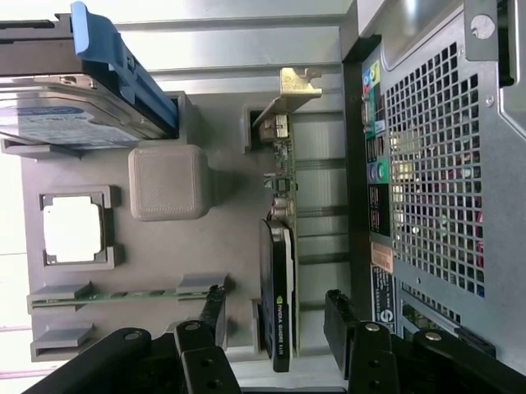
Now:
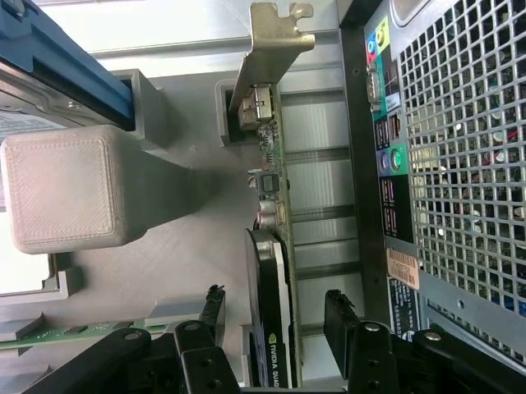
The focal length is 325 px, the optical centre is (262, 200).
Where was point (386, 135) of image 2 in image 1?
[374, 151]
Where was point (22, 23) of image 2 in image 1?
[133, 74]
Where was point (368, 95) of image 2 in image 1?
[362, 118]
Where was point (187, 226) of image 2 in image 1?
[211, 216]
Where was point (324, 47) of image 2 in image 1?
[329, 76]
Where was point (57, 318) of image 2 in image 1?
[102, 285]
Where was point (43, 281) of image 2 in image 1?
[95, 254]
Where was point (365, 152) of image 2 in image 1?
[357, 163]
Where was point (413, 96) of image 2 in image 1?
[394, 124]
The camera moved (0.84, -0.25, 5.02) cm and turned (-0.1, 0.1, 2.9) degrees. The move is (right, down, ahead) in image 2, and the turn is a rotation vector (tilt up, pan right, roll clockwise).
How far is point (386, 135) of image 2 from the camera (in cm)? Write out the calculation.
In image 1: (374, 151)
Lens distortion: small
Without the rotation = (374, 151) rotated by (0.1, -0.1, -2.9) degrees = (371, 145)
Shift in x = 371 - 386 = -15 px
Pixels from centre = 371 - 262 = 109 px
Depth = (focal length × move right - pixels from centre × move ahead) / shift = (325 × 0.84 - 109 × 5.02) / (-15) = (273 - 547.18) / (-15) = -274.18 / (-15) = 18.3 cm
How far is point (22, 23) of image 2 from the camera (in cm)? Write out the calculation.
In image 1: (133, 74)
Lens distortion: small
Without the rotation = (133, 74) rotated by (0.1, -0.1, -2.9) degrees = (126, 80)
Shift in x = 126 - 22 = 104 px
Pixels from centre = 126 - 262 = -136 px
Depth = (focal length × move right - pixels from centre × move ahead) / shift = (325 × 0.84 - (-136) × 5.02) / 104 = (273 - (-682.72)) / 104 = 955.72 / 104 = 9.2 cm
